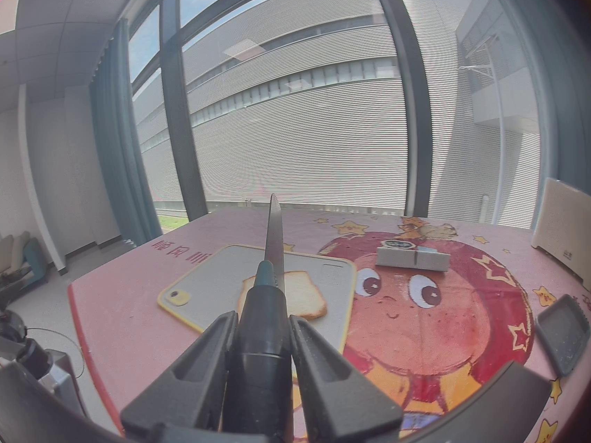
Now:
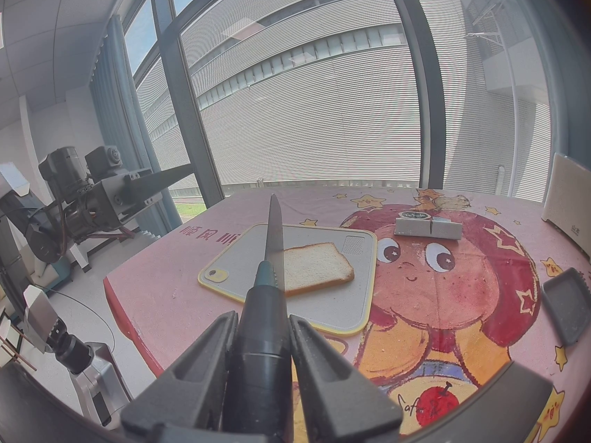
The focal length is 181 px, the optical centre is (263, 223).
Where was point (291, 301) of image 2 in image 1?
hidden
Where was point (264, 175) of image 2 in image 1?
[249, 195]
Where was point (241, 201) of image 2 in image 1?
[219, 219]
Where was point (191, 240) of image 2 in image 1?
[161, 255]
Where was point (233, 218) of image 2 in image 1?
[208, 236]
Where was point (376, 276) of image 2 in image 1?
[352, 311]
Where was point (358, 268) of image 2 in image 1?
[333, 302]
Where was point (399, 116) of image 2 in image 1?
[387, 145]
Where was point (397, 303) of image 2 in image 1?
[375, 344]
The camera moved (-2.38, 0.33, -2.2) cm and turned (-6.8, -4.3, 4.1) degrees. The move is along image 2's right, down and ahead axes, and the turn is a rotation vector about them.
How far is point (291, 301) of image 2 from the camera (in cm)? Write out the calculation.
Match in image 1: hidden, so can't triangulate
Depth ≈ 20.8 cm
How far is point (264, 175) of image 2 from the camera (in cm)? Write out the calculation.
Match in image 1: (249, 195)
Lens distortion: small
Corrected for the turn = (249, 195) rotated by (6.8, 4.3, -4.1) degrees = (260, 173)
Disparity in x = 260 - 264 = -4 px, too small to triangulate
Depth ≈ 121.9 cm
